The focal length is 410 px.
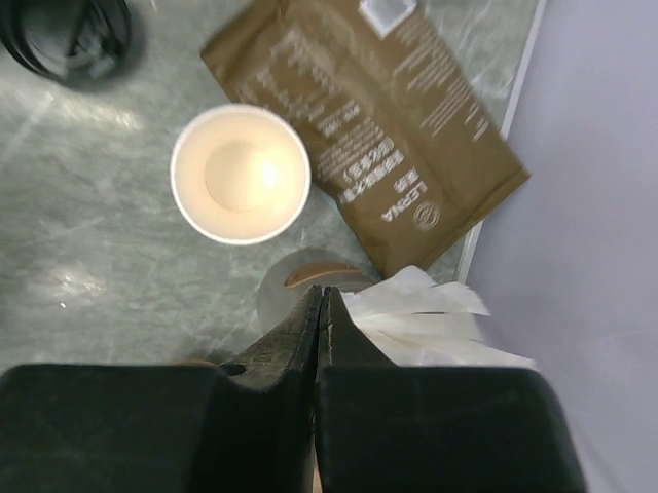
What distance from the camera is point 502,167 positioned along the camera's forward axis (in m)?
0.404

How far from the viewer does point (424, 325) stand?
0.652 ft

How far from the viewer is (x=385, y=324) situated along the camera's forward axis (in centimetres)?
19.6

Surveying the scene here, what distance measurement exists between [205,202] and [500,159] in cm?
28.4

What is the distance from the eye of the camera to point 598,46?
376 mm

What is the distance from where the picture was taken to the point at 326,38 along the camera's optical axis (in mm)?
339

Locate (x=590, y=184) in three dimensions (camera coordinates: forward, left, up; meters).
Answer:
(0.352, -0.223, 0.053)

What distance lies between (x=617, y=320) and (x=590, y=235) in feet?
0.247

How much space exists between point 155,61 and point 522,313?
0.405m

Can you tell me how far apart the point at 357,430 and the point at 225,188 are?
34.6cm

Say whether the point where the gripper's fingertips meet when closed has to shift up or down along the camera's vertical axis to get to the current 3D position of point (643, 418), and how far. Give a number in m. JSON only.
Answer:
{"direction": "down", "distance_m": 0.101}

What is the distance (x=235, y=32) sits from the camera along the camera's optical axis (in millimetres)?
315

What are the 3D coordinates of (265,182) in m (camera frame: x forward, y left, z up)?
(0.362, 0.064, 0.055)

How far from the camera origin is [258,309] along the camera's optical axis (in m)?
0.387

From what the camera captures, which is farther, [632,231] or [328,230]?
[328,230]

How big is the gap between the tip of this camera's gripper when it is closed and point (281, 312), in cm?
23.3

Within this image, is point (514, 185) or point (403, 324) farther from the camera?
point (514, 185)

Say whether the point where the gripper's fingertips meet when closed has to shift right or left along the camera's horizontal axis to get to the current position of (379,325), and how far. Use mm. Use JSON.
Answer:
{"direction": "right", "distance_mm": 26}

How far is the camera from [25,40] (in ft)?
0.996

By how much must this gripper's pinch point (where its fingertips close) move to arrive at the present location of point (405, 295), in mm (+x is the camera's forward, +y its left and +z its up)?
(43, -38, -6)

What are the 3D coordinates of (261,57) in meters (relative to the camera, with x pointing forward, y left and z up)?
(0.335, 0.063, 0.156)

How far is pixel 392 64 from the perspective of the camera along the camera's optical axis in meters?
0.345

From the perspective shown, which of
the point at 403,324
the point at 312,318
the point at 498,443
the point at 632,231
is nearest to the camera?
the point at 498,443

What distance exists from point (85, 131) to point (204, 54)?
0.396 ft

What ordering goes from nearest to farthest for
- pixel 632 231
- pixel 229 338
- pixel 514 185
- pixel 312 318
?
pixel 312 318 → pixel 632 231 → pixel 229 338 → pixel 514 185

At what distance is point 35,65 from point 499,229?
0.454m

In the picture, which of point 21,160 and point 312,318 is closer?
point 312,318
